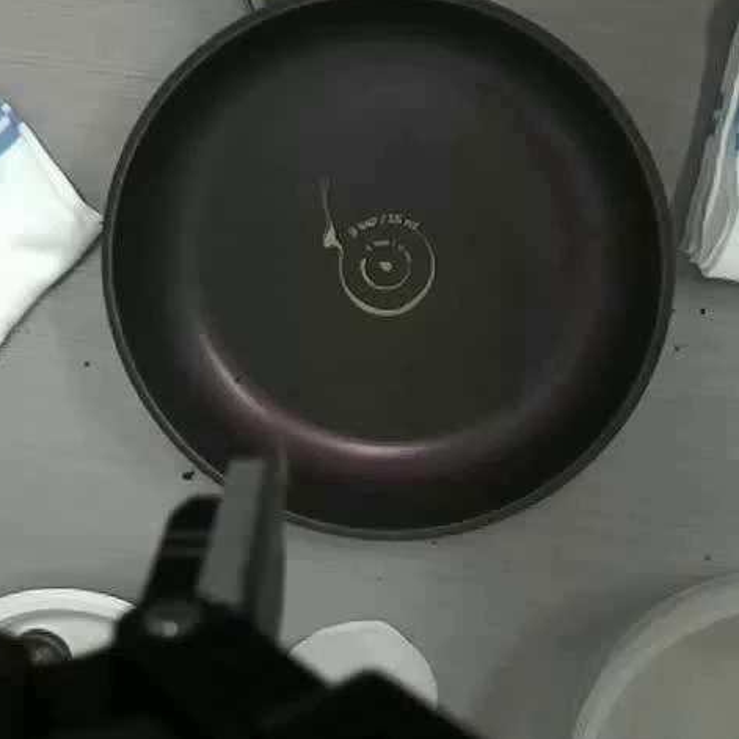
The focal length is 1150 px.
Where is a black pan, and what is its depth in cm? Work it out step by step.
Location: (393, 251)
Opposite edges: (128, 142), (668, 238)
Apparent span = √((668 − 128)² + (238 − 142)²) = 548 px
True span ≈ 29.0 cm
Distance from the camera = focal length × true span ÷ apparent span = 1150 × 29.0 ÷ 548 = 60.9 cm
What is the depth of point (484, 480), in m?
0.677
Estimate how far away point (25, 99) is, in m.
0.674
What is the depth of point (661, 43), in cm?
62.9
